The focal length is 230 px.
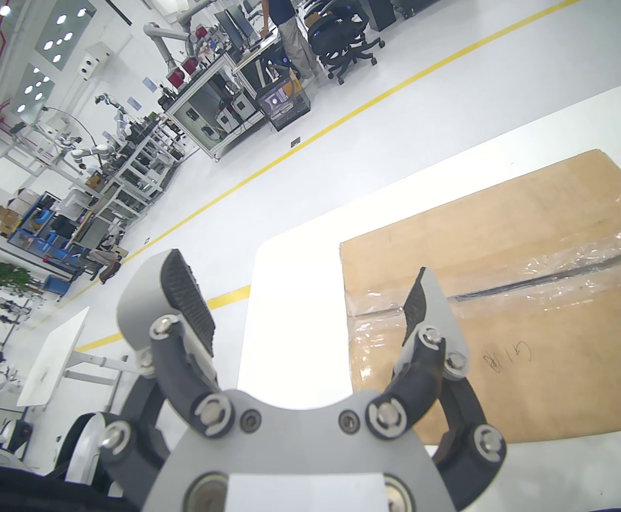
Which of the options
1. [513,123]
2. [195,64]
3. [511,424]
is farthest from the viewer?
[195,64]

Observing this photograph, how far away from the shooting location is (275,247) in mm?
697

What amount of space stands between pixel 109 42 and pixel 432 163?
650.1 cm

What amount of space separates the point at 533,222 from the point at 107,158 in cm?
563.1

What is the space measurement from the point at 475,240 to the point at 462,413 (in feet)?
0.75

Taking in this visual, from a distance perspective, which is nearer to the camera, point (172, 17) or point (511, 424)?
point (511, 424)

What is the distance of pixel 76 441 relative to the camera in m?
1.31

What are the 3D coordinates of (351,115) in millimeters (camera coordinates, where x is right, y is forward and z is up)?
(443, 2043, 1282)

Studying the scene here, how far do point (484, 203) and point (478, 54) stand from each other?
7.207 feet

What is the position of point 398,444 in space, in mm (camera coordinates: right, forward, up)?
(23, 54, -45)

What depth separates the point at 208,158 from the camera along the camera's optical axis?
149.26 inches

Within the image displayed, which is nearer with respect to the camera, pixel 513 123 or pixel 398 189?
pixel 398 189

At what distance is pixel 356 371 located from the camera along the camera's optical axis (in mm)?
249

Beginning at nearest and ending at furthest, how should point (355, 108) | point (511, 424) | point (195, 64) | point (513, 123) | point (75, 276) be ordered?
point (511, 424)
point (513, 123)
point (355, 108)
point (195, 64)
point (75, 276)

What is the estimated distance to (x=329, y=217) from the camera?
0.63m

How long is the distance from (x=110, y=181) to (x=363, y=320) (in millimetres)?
5385

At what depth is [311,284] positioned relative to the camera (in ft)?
1.82

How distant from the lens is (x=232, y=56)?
252.8cm

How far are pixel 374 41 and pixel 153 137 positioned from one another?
4.46 m

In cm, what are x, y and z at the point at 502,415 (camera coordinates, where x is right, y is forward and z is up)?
(15.6, 16.7, -12.3)

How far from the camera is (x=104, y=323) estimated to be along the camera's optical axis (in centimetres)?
278.5

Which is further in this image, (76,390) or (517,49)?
(76,390)

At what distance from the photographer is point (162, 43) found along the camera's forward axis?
2670 millimetres
